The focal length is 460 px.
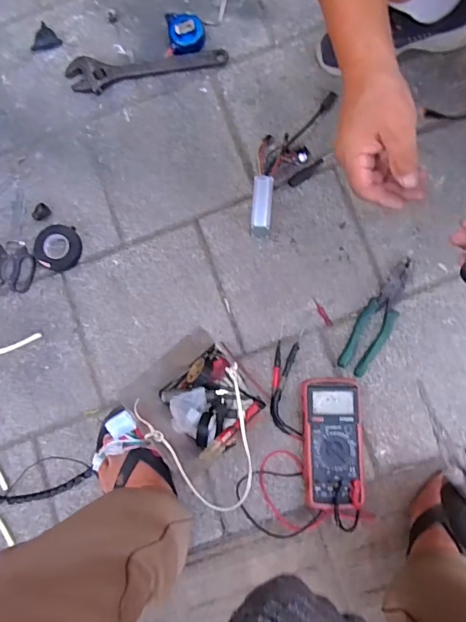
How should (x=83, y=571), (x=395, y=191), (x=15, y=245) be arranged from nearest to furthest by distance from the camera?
1. (x=83, y=571)
2. (x=395, y=191)
3. (x=15, y=245)

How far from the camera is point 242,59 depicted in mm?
825

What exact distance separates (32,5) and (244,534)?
3.313 feet

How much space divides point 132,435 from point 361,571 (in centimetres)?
40.0

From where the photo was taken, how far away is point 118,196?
814 millimetres

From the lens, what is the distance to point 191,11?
0.82 metres

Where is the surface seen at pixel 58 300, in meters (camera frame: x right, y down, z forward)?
(-0.297, -0.018, 0.790)

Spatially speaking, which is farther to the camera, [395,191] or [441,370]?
[441,370]

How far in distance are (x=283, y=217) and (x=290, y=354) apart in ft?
0.75

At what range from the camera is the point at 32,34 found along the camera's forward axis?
862mm

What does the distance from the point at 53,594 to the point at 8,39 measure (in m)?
0.93

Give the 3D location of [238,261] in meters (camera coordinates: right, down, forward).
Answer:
(0.010, -0.082, 0.776)

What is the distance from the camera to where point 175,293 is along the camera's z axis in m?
0.78

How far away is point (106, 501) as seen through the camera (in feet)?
1.73

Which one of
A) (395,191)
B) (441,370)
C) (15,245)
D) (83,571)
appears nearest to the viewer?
(83,571)

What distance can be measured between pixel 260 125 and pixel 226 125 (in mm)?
61

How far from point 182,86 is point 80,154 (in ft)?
0.72

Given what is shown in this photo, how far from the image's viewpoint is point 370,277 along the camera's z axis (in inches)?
29.83

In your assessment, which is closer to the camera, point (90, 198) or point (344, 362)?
point (344, 362)

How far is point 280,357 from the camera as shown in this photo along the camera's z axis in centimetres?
74.7

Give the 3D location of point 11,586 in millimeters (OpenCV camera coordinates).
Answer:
(-142, 176, 298)

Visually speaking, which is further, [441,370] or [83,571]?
[441,370]

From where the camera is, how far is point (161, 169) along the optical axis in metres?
0.82
